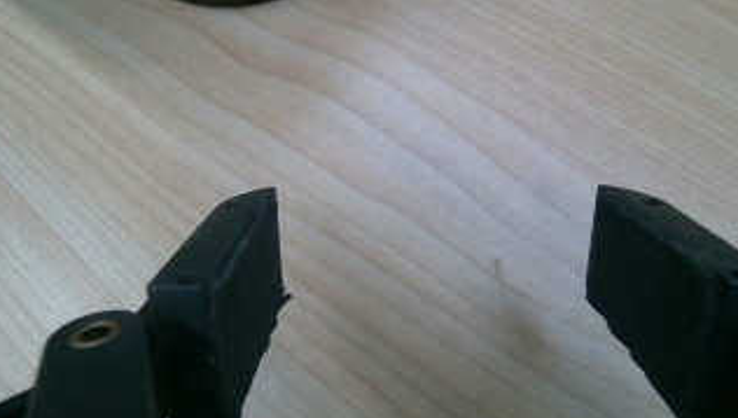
### Is pixel [648, 213] less than 17 centimetres away from where the picture was taken? (Y/N)
Y

### From the camera, how far is pixel [430, 398], in centimeters? Roughly is fine. Write numbers in words.
twelve centimetres

### What depth would a depth sensor at the camera report for pixel [176, 409], in centimeters? Roughly is fine. Write numbers in words.
seven centimetres

